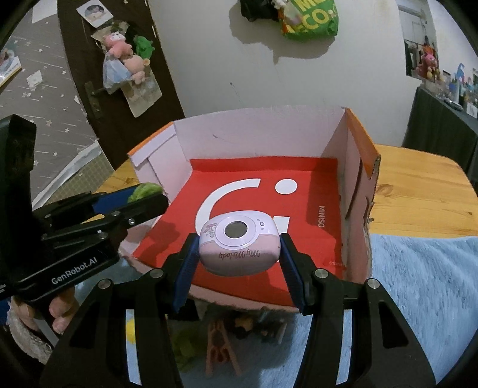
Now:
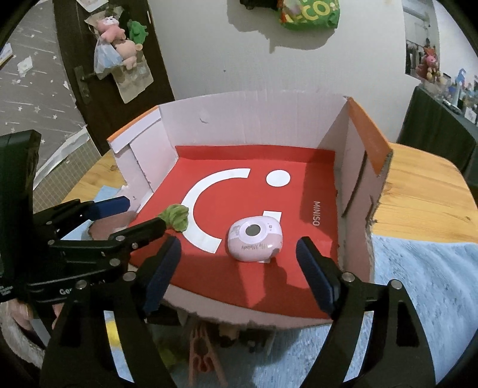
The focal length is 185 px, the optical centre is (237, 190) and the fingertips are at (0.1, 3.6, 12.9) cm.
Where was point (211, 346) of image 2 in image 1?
[228, 338]
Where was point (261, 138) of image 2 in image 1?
[269, 150]
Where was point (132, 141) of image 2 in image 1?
[150, 155]
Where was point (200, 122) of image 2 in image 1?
[212, 137]
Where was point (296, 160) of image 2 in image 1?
[302, 169]
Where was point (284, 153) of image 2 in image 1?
[291, 163]
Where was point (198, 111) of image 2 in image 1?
[210, 127]
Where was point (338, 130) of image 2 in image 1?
[339, 139]
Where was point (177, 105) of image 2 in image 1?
[190, 122]
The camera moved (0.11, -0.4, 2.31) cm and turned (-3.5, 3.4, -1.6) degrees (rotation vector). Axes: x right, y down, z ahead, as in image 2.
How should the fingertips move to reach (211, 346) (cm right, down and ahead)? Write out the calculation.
Same point in image 1: (228, 338)
Lens distortion: too large to triangulate
Depth ≈ 10.8 cm
Right of the camera ≈ -2.1 cm
Down from the camera ≈ 12.6 cm
Offset = (right, down, depth) − fingertips = (-2.1, 12.6, 10.8) − (0.1, 3.6, 12.9) = (-2.2, 9.0, -2.1) cm
Would the fingertips close on that exact spot? no
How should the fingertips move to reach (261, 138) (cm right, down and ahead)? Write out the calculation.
Same point in image 1: (269, 150)
Lens distortion: small
With the camera's turn undone = (269, 150) rotated by (3.5, -3.4, 1.6) degrees = (259, 139)
Disparity in x = 259 − 261 = -2 px, too small to triangulate
Depth ≈ 25.0 cm
Right of the camera ≈ 3.4 cm
Down from the camera ≈ -7.3 cm
Offset = (right, down, depth) − fingertips = (3.4, -7.3, 25.0) − (0.1, 3.6, 12.9) = (3.3, -10.9, 12.1) cm
Would the fingertips close on that exact spot? no
